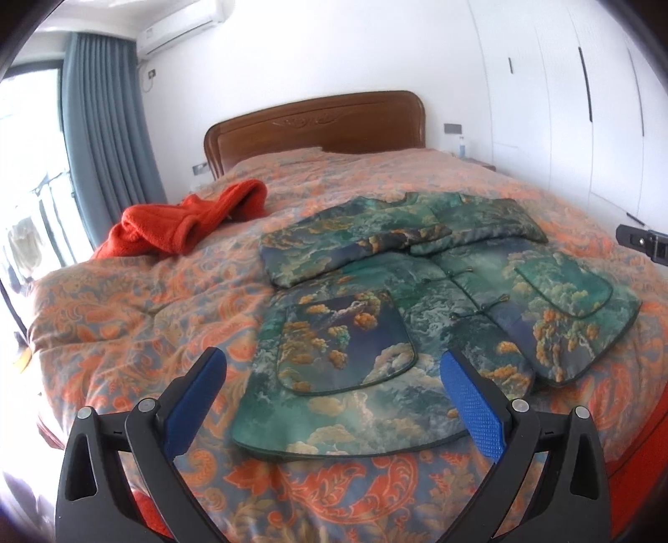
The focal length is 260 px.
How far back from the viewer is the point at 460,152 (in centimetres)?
184.5

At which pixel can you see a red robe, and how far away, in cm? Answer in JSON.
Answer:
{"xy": [188, 217], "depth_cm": 57.9}

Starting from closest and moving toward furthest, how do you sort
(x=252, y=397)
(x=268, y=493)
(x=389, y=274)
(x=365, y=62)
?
1. (x=268, y=493)
2. (x=252, y=397)
3. (x=389, y=274)
4. (x=365, y=62)

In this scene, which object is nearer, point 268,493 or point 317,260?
point 268,493

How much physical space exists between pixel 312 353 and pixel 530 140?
2.235 metres

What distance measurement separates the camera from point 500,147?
1.749 meters

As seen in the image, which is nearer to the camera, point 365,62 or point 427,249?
point 427,249

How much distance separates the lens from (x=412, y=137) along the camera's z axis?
1.762 meters

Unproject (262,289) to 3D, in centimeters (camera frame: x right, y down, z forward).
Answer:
(-11.0, 2.0, 40.4)

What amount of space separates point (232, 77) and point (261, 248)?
2.049 metres

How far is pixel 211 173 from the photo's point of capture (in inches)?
79.27

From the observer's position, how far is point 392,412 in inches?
6.66

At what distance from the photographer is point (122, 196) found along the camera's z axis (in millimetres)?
1402

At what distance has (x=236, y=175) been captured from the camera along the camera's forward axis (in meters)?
1.573

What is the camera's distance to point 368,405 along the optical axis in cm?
17.9

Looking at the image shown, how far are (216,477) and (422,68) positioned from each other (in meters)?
2.455

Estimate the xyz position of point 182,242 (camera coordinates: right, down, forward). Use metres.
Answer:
(-0.364, -0.086, 0.554)

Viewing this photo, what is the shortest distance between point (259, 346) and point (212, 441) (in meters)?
0.118

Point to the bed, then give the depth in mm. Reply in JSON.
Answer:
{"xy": [125, 317], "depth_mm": 327}
